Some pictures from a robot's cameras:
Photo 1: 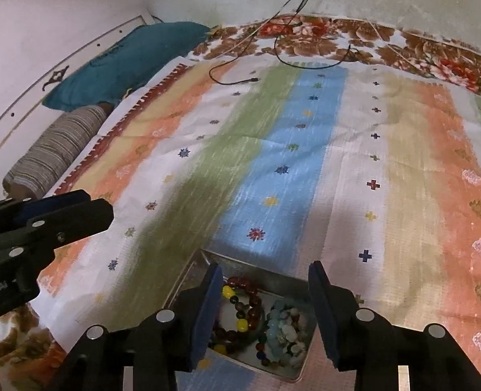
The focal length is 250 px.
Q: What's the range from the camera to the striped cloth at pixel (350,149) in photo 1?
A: 14.7in
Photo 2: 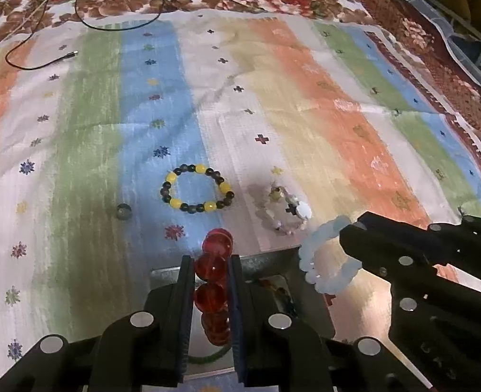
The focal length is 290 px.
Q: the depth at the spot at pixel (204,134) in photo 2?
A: 15.8in
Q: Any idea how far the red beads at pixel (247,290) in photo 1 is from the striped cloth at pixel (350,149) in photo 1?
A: 10.9in
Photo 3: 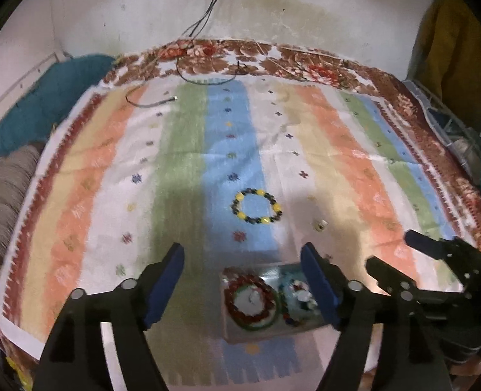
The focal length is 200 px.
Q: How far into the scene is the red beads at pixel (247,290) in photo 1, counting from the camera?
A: 10.2in
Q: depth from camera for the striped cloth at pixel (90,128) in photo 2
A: 14.8in
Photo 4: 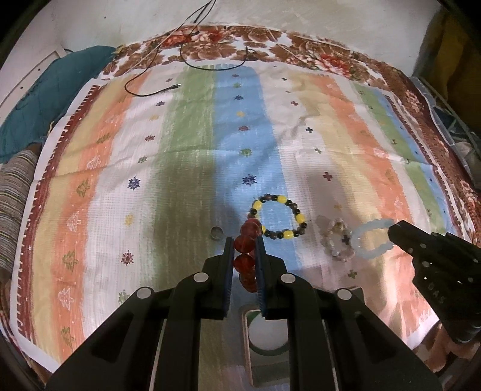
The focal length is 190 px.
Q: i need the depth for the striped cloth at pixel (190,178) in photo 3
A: 14.2in
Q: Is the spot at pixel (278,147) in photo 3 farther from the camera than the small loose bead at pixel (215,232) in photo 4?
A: yep
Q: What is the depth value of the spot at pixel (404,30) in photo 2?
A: 33.3in
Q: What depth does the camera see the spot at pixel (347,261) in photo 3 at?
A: 11.2in
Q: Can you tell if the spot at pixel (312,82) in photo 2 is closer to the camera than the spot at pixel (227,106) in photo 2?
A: nope
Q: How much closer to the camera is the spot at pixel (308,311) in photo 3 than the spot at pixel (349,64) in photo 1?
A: 14.1in
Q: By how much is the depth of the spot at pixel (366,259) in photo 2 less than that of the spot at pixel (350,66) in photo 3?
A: 24.3in
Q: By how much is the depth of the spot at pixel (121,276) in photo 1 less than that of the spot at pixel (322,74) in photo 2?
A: 10.0in
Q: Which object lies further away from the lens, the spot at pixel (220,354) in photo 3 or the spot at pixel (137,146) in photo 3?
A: the spot at pixel (137,146) in photo 3
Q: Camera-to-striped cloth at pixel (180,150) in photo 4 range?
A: 12.1in
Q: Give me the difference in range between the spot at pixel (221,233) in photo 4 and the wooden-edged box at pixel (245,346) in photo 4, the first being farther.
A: 4.4in
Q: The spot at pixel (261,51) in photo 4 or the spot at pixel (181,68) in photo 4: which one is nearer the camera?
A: the spot at pixel (181,68) in photo 4
